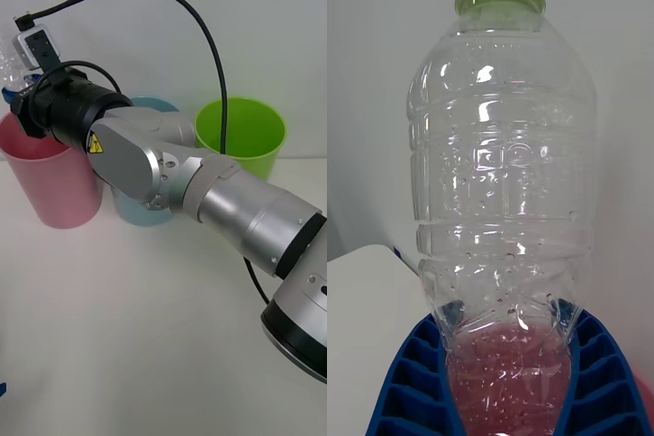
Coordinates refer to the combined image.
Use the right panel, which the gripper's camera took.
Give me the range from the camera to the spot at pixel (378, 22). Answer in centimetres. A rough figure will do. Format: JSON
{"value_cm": 43}

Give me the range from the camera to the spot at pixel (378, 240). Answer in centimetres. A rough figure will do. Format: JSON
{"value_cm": 78}

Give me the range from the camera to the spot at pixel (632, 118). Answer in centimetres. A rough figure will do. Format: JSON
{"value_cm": 22}

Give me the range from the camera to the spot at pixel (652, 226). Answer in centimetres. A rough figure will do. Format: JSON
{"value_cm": 24}

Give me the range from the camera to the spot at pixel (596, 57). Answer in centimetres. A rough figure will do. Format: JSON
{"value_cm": 22}

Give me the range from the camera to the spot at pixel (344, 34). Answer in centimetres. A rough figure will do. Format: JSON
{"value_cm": 52}

